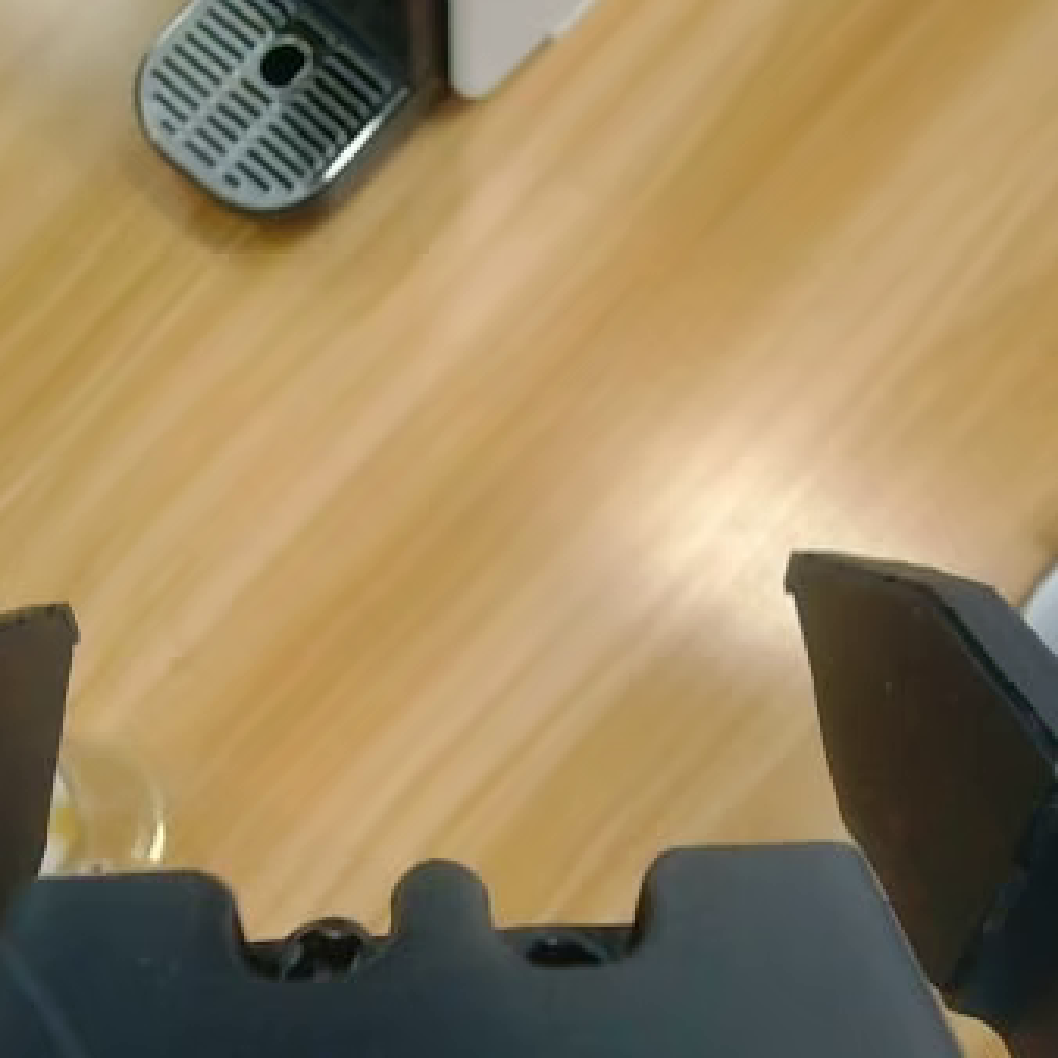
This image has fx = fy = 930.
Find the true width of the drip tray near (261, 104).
8.5 cm
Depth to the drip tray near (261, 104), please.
32.8 cm
